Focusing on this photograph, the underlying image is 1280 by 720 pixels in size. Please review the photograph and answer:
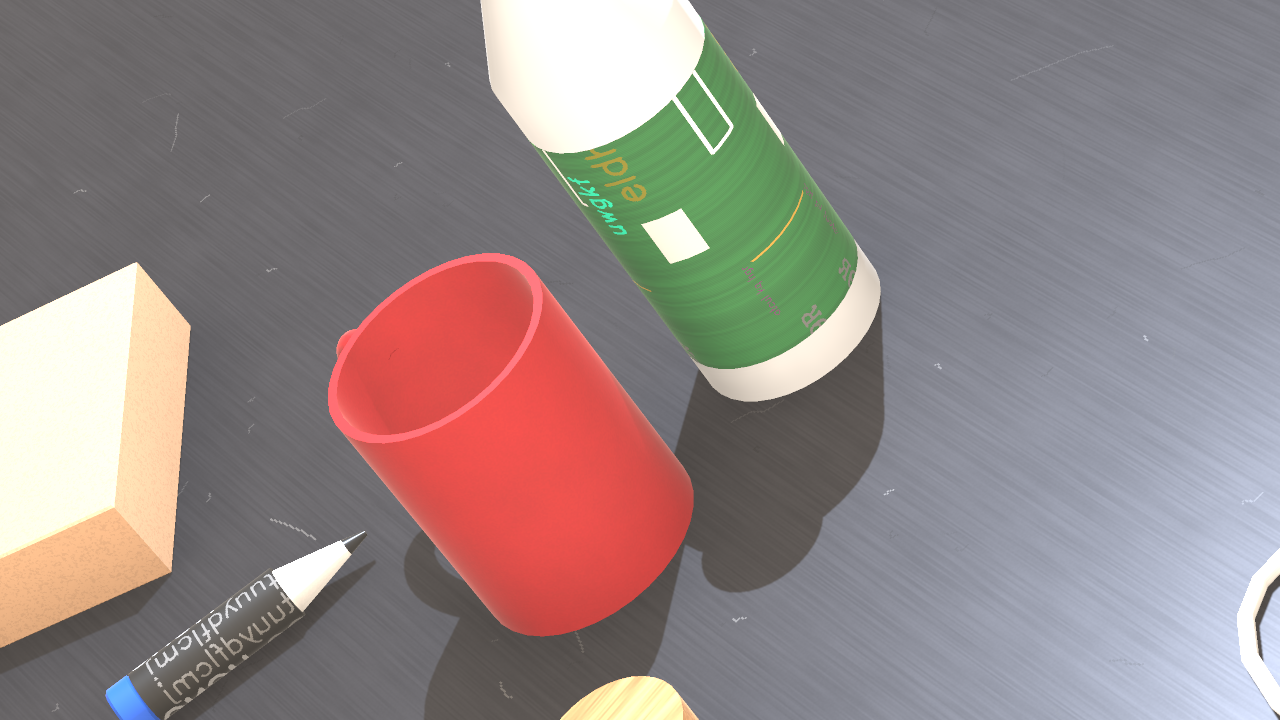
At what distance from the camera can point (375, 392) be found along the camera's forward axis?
1292 millimetres

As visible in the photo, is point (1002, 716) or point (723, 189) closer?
point (1002, 716)

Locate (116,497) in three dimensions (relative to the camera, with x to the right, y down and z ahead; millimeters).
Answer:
(-166, 44, 1398)

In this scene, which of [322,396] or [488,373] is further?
[322,396]

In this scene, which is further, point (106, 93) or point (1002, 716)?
point (106, 93)

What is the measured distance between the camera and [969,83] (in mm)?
1372

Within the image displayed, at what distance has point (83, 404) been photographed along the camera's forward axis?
144.1 centimetres

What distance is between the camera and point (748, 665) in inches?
48.83

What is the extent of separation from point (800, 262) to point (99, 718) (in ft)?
0.894

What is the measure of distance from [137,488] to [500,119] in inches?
7.30

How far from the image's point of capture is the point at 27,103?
166.8 cm

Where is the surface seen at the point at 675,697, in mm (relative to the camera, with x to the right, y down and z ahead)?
(10, 91, 1185)

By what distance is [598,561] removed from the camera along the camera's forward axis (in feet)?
4.183

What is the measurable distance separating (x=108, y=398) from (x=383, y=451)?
21.3 cm

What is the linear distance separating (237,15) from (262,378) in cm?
21.8

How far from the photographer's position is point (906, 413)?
4.198 feet

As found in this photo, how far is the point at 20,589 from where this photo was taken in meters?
1.415
